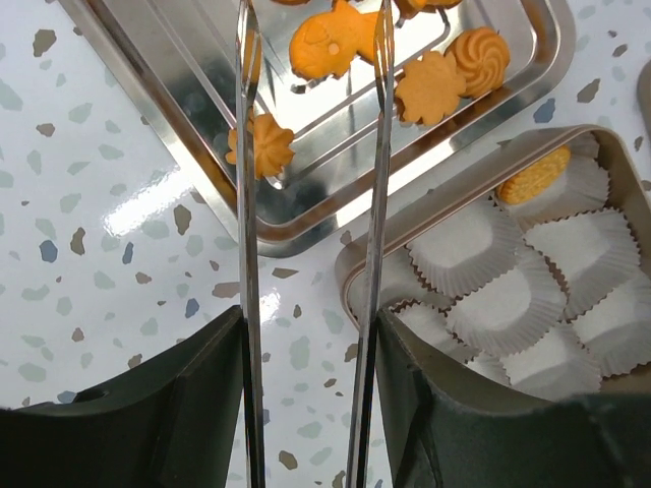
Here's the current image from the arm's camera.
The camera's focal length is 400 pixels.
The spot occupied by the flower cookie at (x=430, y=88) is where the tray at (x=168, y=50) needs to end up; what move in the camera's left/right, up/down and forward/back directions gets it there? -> Right 0.164 m / down 0.025 m / back 0.000 m.
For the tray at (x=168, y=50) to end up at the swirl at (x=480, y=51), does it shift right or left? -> Right.
